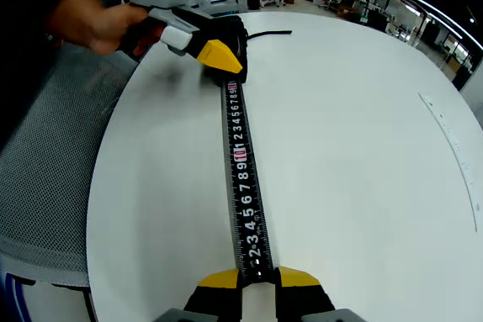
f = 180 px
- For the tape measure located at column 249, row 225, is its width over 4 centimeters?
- No
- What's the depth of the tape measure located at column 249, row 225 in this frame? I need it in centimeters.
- Approx. 12.0 centimeters
